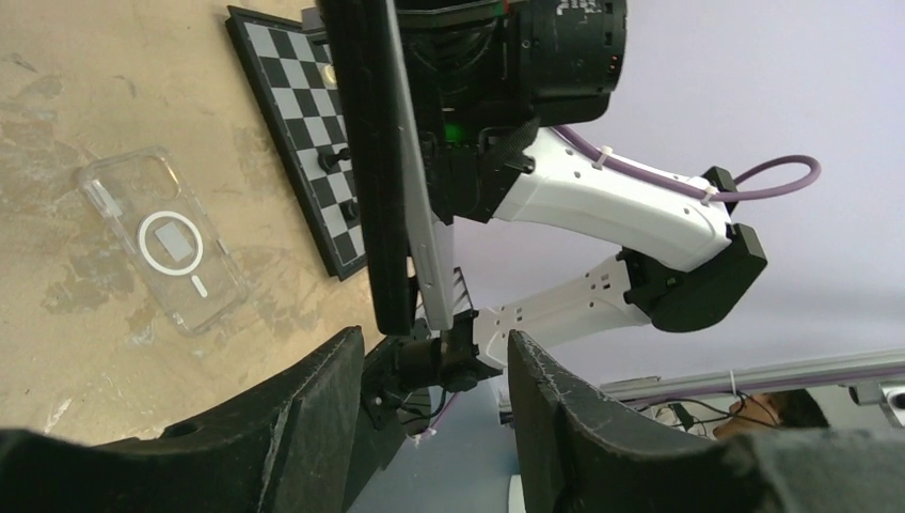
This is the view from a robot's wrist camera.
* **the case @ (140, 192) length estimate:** 150 millimeters
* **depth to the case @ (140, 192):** 366 millimeters
